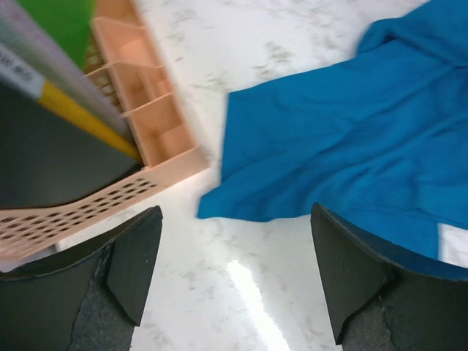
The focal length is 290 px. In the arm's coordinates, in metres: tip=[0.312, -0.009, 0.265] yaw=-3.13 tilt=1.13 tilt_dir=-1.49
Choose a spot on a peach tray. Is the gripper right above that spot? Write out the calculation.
Peach tray: at (157, 140)
Spot straight below the gripper: (265, 235)
Offset right in the picture: about -0.160 m
Offset up in the picture: about 0.145 m
Picture right, in the arm's axes = (cos(yaw), sin(yaw)) = (cos(-3.13), sin(-3.13)) = (-1.000, -0.012)
Picture up, in the arm's axes = (-sin(yaw), cos(yaw)) = (0.012, -1.000)
Move = offset right * picture right + offset up * picture up = -0.160 * (-1.000, -0.012) + 0.145 * (0.012, -1.000) = (0.162, -0.143) m
Goal = tip + move = (0.312, -0.009) + (0.162, -0.143) = (0.474, -0.152) m
Length of the move = sqrt(0.162^2 + (-0.143)^2) = 0.216 m
Lined up (within 0.02 m)? 0.216 >= 0.02, so no
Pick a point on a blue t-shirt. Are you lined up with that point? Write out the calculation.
Blue t-shirt: at (344, 131)
Spot straight below the gripper: (265, 235)
Offset right in the picture: about 0.113 m
Offset up in the picture: about 0.136 m
Picture right, in the arm's axes = (cos(yaw), sin(yaw)) = (cos(-3.13), sin(-3.13)) = (-1.000, -0.012)
Picture up, in the arm's axes = (-sin(yaw), cos(yaw)) = (0.012, -1.000)
Move = offset right * picture right + offset up * picture up = 0.113 * (-1.000, -0.012) + 0.136 * (0.012, -1.000) = (-0.111, -0.137) m
Goal = tip + move = (0.312, -0.009) + (-0.111, -0.137) = (0.201, -0.146) m
Length of the move = sqrt((-0.111)^2 + (-0.137)^2) = 0.176 m
Lined up (within 0.02 m)? 0.176 >= 0.02, so no
